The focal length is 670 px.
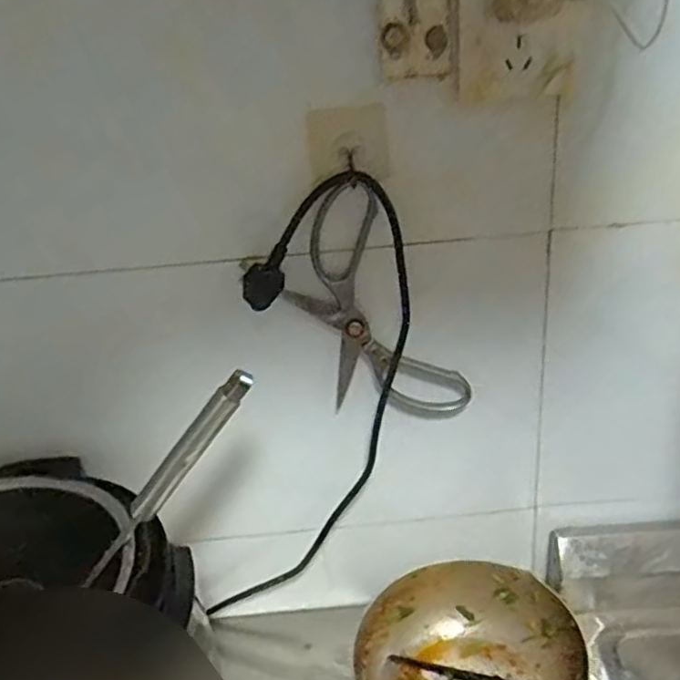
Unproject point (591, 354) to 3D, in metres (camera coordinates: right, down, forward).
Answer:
(0.222, 0.012, 0.584)

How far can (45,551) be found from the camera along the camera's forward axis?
578mm

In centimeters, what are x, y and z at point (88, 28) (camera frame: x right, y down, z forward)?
(-17.6, -21.9, 47.5)

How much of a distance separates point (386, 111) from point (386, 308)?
0.155 meters

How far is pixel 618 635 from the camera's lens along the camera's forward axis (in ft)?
2.160

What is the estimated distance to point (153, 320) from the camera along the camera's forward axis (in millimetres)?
568

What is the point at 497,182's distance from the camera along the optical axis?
1.675 ft

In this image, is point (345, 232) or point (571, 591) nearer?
point (345, 232)

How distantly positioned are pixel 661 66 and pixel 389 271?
1.022ft

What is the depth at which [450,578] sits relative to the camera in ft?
2.216

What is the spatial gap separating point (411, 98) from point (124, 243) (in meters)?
0.251

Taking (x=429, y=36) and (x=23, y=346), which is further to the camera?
(x=23, y=346)

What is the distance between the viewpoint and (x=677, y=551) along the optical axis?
0.661 m

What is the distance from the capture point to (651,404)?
0.603m

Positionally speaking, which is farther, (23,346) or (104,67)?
(23,346)

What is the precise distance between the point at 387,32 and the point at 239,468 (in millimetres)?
402

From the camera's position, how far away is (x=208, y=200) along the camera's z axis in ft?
1.699

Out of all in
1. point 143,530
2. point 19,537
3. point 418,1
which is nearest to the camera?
point 418,1

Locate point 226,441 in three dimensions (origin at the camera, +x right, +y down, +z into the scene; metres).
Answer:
(-0.105, 0.094, 0.629)

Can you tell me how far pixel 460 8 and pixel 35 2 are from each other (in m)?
0.292

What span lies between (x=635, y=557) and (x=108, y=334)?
54.1cm

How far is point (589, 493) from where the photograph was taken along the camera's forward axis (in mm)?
674

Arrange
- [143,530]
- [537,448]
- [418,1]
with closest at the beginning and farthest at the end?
[418,1]
[143,530]
[537,448]
